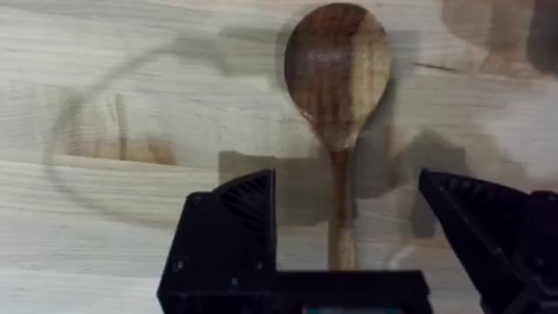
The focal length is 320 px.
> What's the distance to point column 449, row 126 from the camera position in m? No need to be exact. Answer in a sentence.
The depth is 0.23 m.
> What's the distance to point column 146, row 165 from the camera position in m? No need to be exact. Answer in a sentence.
The depth is 0.23 m.
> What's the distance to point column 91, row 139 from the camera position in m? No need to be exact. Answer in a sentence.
The depth is 0.22 m.
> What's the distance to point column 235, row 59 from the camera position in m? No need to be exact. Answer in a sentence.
The depth is 0.22 m.
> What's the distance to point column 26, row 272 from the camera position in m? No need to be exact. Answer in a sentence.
The depth is 0.24 m.
